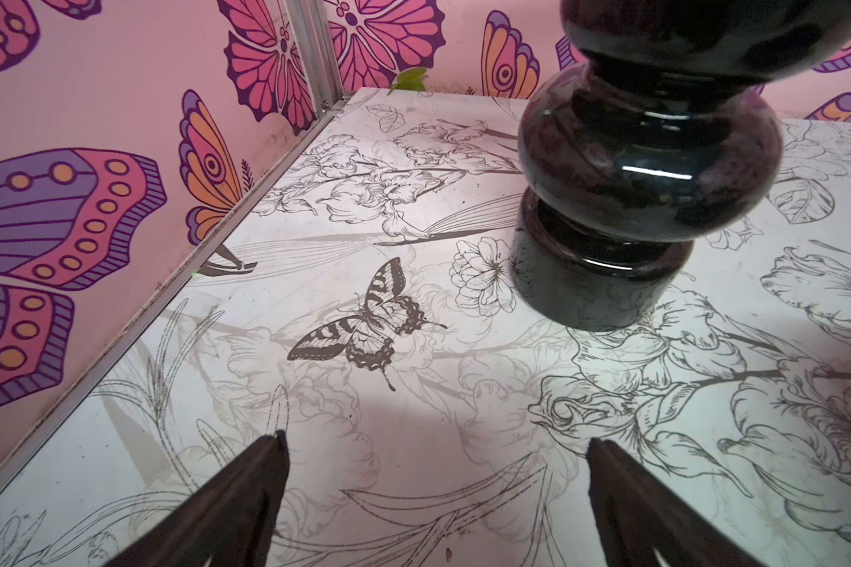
1. Can you tell me the distance from the gripper's fingers to the dark vase near 651,140?
12.5 cm
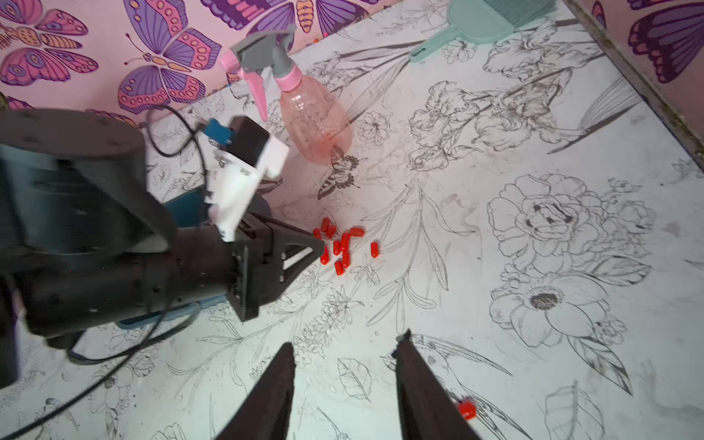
2. Can you tell me the distance from the gripper's fingers to the pink spray bottle near 314,115?
27.8 cm
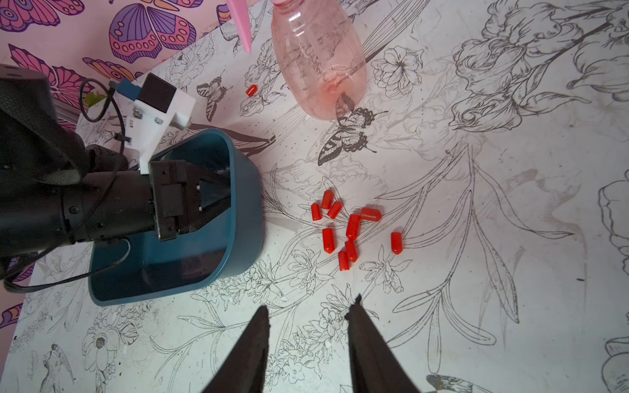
3. Can you tell me the distance from the gripper's fingers to the translucent pink plastic spray bottle near 319,55?
19.2 cm
